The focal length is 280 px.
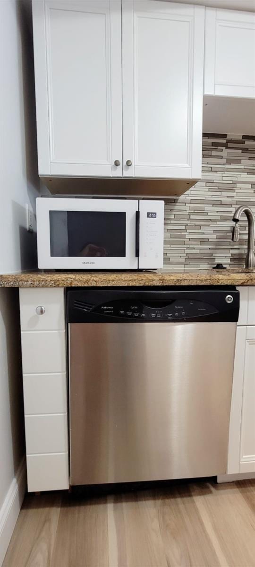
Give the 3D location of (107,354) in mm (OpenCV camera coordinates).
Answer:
(-71, 255, 1003)

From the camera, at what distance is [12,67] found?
42.4 inches

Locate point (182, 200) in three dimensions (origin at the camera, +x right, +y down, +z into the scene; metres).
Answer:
(0.33, -0.49, 1.65)

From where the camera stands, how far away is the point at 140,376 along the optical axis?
3.38 feet

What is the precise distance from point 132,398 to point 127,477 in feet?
1.11

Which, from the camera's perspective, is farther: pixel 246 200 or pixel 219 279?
pixel 246 200

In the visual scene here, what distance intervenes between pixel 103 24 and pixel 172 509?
1974 millimetres

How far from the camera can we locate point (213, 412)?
1.09 metres

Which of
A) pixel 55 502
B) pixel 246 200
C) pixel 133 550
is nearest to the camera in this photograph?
pixel 133 550

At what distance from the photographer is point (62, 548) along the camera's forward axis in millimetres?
939

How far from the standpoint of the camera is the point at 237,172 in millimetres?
1674

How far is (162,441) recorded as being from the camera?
3.56 feet

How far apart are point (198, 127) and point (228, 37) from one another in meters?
0.42

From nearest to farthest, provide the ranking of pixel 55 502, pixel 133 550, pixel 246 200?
pixel 133 550
pixel 55 502
pixel 246 200

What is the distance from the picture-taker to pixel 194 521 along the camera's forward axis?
1.04 meters

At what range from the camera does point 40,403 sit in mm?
1015

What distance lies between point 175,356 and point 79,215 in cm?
66

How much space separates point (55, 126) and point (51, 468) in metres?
1.36

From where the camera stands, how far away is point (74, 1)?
3.72 feet

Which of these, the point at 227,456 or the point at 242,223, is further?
the point at 242,223

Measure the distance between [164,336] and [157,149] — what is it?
821mm

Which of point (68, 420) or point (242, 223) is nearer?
point (68, 420)

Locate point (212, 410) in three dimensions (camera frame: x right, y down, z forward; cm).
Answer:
(33, 50, 109)
